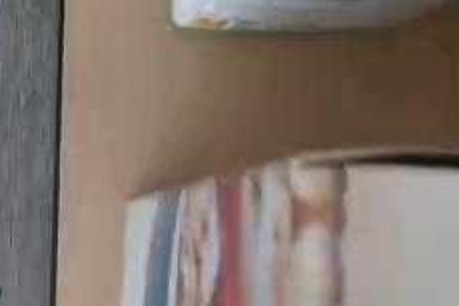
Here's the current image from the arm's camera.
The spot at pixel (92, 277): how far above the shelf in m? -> 0.000 m.
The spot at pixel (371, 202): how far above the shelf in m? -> 0.207 m.
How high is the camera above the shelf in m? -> 0.323 m.
